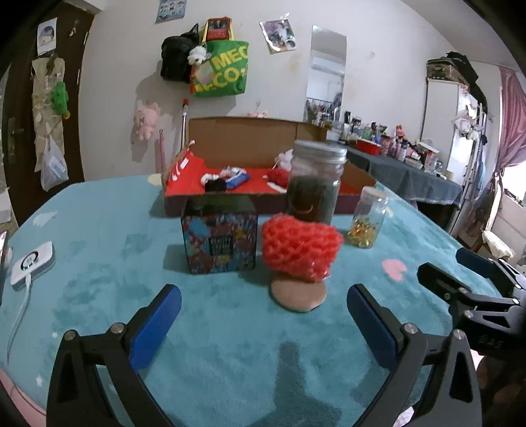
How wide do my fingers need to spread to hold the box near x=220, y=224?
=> 2.6 inches
